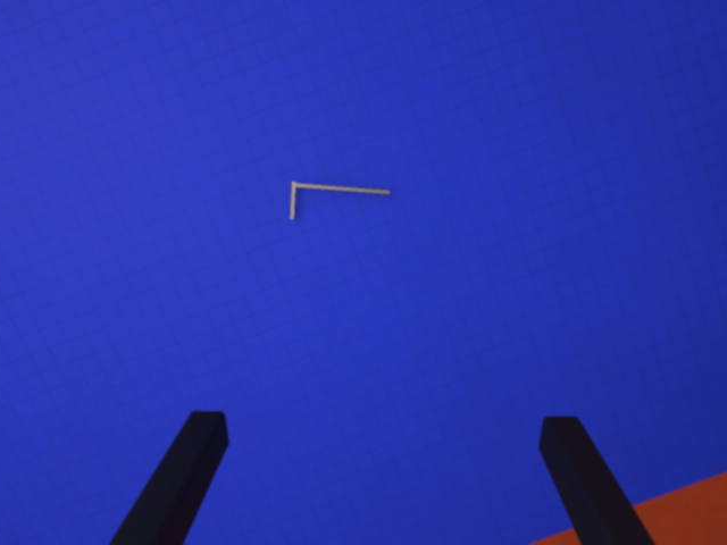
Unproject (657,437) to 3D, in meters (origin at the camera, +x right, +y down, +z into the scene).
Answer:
(0.171, 0.096, 0.254)

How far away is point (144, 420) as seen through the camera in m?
0.246

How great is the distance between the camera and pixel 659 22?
0.734 feet

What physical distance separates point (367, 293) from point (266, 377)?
7.2 cm

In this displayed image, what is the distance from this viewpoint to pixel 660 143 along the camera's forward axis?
0.760 ft

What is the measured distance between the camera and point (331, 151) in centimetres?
22.9

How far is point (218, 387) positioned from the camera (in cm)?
24.5

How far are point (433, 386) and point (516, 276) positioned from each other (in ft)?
0.250

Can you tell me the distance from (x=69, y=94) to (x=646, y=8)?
294 mm

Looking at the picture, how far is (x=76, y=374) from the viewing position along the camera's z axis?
0.242 m

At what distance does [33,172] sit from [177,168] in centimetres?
7.2

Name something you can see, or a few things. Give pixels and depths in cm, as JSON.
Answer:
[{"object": "hex key", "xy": [331, 189], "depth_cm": 22.9}]

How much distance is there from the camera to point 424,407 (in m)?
0.248

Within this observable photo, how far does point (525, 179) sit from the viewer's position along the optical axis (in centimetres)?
23.3

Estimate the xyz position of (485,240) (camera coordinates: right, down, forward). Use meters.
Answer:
(0.066, -0.017, 0.237)
